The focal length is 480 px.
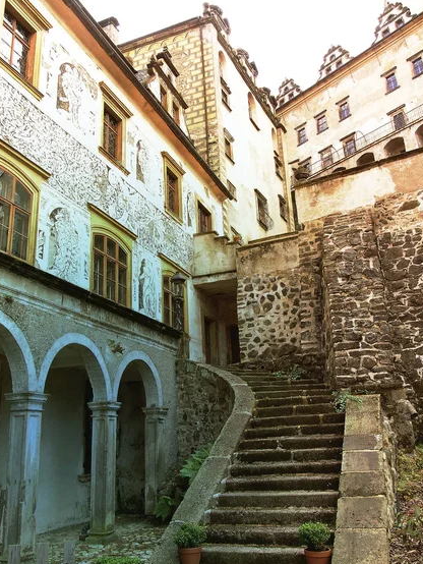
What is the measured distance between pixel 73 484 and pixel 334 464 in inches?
268

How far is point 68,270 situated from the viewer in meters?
9.01

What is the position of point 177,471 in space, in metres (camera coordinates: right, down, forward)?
(-0.77, 4.28, 10.87)

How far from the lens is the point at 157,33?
2112cm

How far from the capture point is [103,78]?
11.5 metres

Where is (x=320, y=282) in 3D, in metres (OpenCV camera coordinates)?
(2.80, 0.01, 12.22)

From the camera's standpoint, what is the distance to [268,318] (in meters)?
13.3

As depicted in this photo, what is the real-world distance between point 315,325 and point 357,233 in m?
2.69

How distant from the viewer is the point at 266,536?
5.22 m

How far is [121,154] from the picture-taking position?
461 inches

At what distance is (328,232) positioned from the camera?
1103 cm

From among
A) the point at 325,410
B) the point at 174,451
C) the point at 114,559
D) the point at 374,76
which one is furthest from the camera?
the point at 374,76

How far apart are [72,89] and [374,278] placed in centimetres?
756

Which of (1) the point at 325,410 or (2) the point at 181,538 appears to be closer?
(2) the point at 181,538

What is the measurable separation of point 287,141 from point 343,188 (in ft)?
78.0

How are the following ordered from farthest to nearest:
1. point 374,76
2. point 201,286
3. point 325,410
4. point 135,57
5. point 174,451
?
point 374,76 > point 135,57 > point 201,286 > point 174,451 > point 325,410

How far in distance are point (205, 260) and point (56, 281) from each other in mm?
7298

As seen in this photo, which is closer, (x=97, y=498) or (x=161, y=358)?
(x=97, y=498)

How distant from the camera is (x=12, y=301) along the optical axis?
22.9 ft

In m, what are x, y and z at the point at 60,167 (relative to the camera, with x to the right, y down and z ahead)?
(-2.93, -2.22, 9.31)

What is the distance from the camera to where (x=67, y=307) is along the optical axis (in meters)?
8.13

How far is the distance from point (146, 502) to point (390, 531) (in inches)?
245

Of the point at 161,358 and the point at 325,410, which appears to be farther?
the point at 161,358
